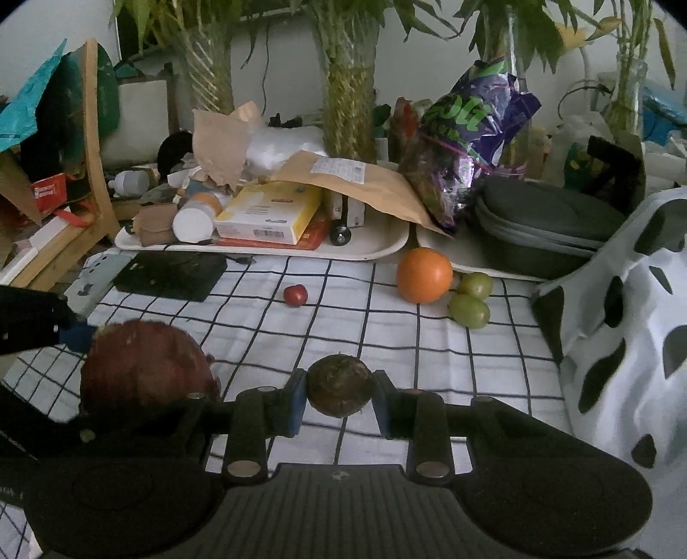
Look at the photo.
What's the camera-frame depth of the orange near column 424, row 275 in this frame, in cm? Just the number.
27.0

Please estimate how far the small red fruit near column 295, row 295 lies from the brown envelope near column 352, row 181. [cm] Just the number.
13.6

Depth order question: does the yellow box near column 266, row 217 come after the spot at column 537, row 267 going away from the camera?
Yes.

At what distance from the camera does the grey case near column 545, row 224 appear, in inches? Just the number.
10.0

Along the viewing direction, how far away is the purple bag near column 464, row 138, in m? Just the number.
0.300

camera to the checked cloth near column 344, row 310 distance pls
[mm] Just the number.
294

